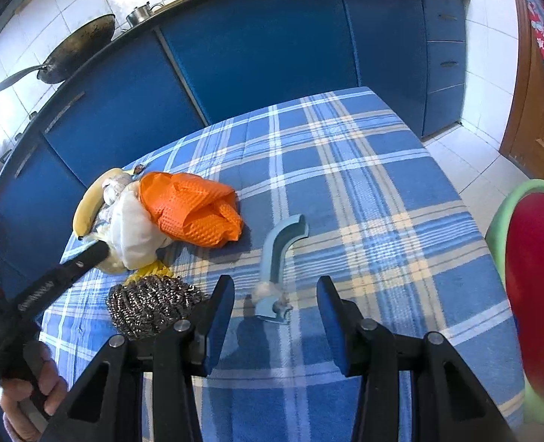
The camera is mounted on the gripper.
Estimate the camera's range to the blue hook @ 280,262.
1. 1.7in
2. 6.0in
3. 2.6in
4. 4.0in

2

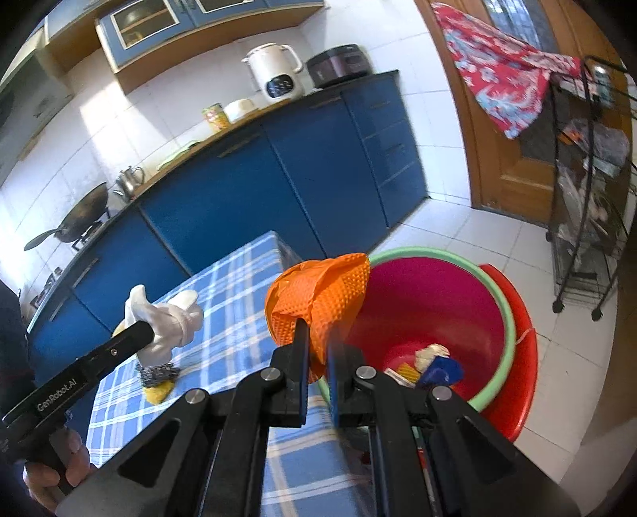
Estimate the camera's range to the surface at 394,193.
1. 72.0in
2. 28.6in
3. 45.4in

3

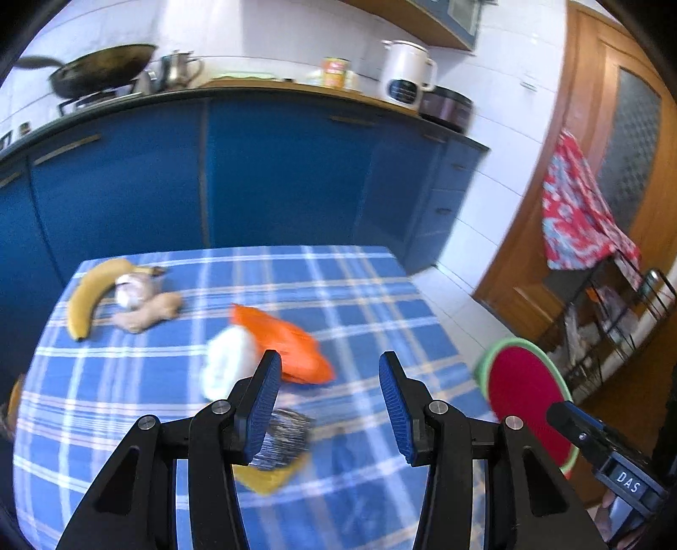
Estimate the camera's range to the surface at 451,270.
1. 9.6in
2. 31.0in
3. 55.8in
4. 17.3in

3

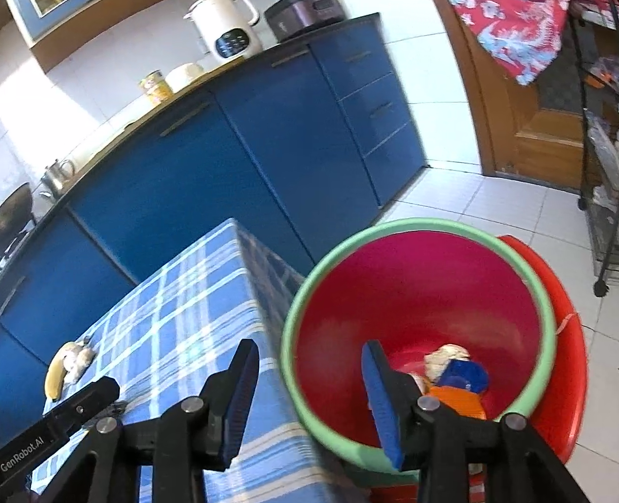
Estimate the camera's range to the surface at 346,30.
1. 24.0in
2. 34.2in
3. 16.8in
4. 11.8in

2

